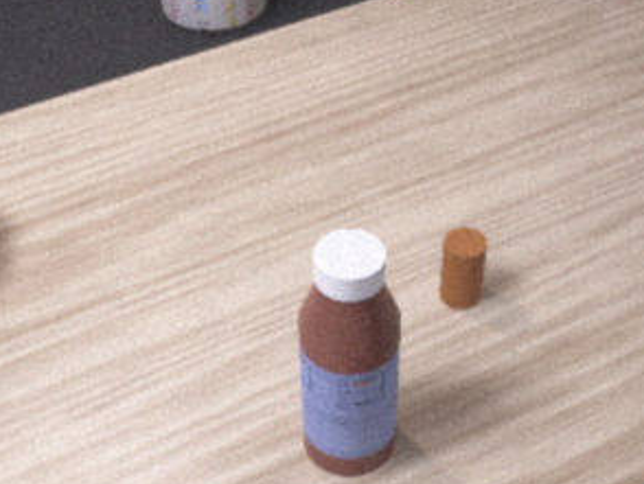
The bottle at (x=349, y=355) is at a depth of 477 millimeters.
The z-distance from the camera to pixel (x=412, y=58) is 796 millimeters.
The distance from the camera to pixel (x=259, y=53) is 803 millimeters.
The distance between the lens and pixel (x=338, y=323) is 472 millimeters.
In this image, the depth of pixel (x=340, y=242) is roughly 472 millimeters.
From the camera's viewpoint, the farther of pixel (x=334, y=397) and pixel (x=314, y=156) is pixel (x=314, y=156).
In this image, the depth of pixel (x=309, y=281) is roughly 634 millimeters.
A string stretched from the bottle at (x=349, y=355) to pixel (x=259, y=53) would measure 379 millimeters.
